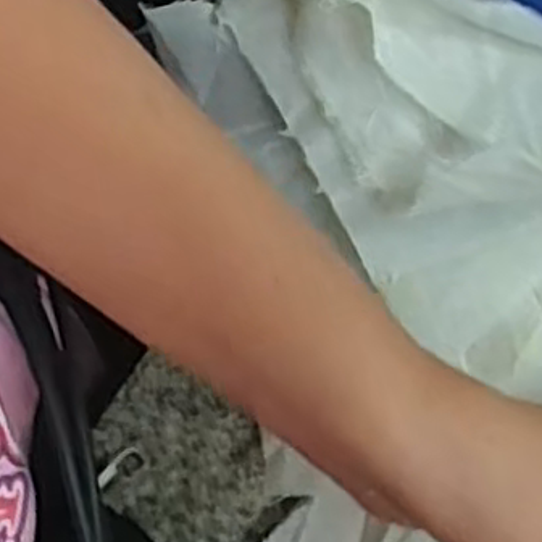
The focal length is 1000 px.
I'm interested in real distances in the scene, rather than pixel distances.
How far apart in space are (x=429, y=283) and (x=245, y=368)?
0.369 feet

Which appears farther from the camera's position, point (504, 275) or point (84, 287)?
point (504, 275)

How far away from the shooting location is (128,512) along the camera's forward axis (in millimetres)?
396

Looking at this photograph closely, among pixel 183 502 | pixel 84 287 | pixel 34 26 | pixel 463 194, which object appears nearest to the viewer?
pixel 34 26

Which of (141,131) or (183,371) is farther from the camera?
(183,371)

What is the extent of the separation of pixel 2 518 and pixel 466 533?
0.15 metres

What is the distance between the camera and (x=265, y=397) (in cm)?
28.9

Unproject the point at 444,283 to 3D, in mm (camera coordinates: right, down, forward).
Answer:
(65, 5, 375)

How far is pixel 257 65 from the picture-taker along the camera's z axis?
388 millimetres

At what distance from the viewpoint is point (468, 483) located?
0.26 m

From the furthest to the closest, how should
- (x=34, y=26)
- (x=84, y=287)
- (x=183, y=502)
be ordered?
(x=183, y=502) > (x=84, y=287) > (x=34, y=26)

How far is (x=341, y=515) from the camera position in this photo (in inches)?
14.66

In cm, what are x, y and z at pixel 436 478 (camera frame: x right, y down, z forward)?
(4.3, 5.4, 26.3)

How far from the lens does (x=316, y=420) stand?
27.7 cm

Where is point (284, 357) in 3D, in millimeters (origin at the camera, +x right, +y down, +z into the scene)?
(4, 24, 277)

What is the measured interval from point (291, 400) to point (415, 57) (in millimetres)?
160

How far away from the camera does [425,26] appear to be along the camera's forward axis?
1.251 feet

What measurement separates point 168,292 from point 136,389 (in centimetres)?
11.9

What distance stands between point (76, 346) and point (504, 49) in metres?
0.24

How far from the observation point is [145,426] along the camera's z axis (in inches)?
15.78

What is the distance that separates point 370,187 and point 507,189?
0.175 ft

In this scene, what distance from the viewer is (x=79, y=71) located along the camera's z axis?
0.27m

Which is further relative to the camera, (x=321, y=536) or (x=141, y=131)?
(x=321, y=536)
